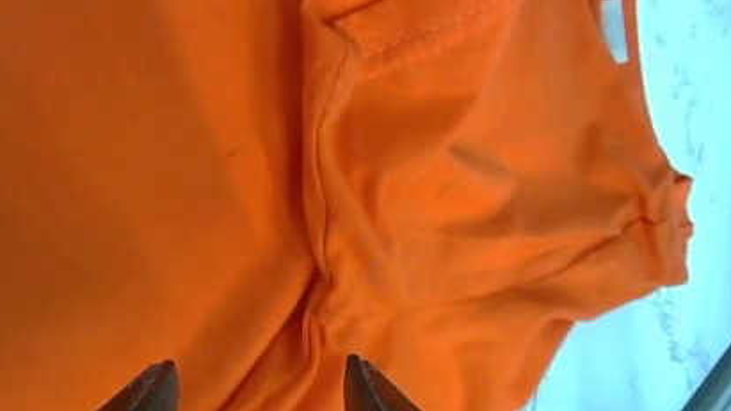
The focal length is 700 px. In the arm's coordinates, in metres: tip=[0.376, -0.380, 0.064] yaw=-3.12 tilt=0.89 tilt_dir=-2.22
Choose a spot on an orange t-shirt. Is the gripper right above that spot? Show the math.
Orange t-shirt: pixel (43, 125)
Going straight down, the gripper lands at: (156, 328)
Offset right in the picture ≈ -0.028 m
Offset up in the picture ≈ 0.053 m
Picture right, in the arm's axes = (cos(yaw), sin(yaw)) = (cos(-3.12), sin(-3.12)) = (-1.000, -0.022)
Picture up, in the arm's axes = (-sin(yaw), cos(yaw)) = (0.022, -1.000)
Move = offset right × picture right + offset up × picture up = -0.028 × (-1.000, -0.022) + 0.053 × (0.022, -1.000) = (0.029, -0.052) m
Target = tip + move = (0.376, -0.380) + (0.029, -0.052) = (0.405, -0.432) m
Distance to move = √(0.029² + (-0.052)²) = 0.060 m
Lined up (within 0.02 m)? 0.060 ≥ 0.02, so no
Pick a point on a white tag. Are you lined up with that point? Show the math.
White tag: pixel (612, 8)
Going straight down, the gripper lands at: (156, 328)
Offset right in the picture ≈ 0.200 m
Offset up in the picture ≈ 0.097 m
Picture right, in the arm's axes = (cos(yaw), sin(yaw)) = (cos(-3.12), sin(-3.12)) = (-1.000, -0.022)
Picture up, in the arm's axes = (-sin(yaw), cos(yaw)) = (0.022, -1.000)
Move = offset right × picture right + offset up × picture up = 0.200 × (-1.000, -0.022) + 0.097 × (0.022, -1.000) = (-0.198, -0.101) m
Target = tip + move = (0.376, -0.380) + (-0.198, -0.101) = (0.178, -0.481) m
Distance to move = √((-0.198)² + (-0.101)²) = 0.222 m
Lined up (within 0.02 m)? 0.222 ≥ 0.02, so no
